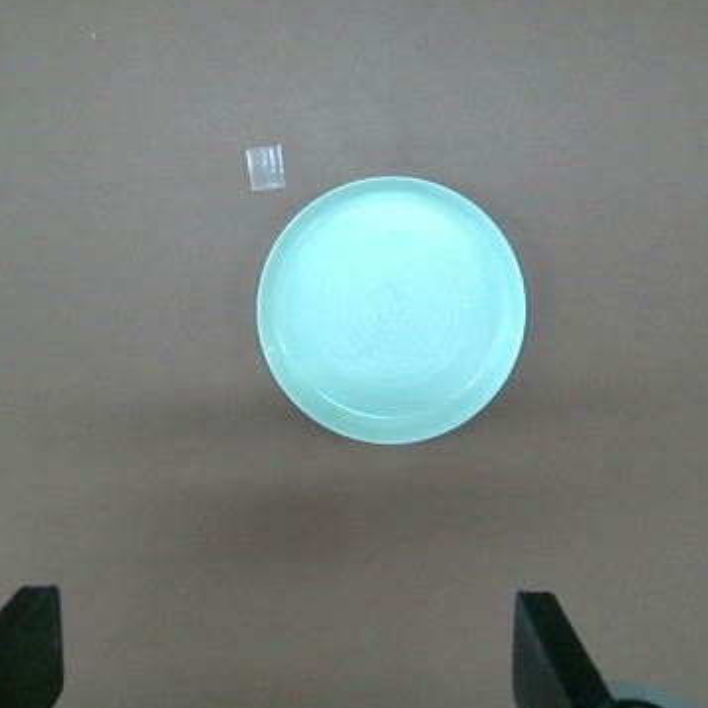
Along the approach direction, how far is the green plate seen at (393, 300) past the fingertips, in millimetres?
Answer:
Looks like 383 millimetres.
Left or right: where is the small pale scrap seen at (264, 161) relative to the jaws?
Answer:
Pretty sure it's left.
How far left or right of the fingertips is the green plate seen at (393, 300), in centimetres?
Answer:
From here, 4.8 centimetres right.
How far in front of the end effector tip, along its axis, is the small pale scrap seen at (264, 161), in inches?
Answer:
About 15.2 inches along the axis.
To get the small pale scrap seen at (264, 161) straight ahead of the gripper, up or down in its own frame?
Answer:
Move up.
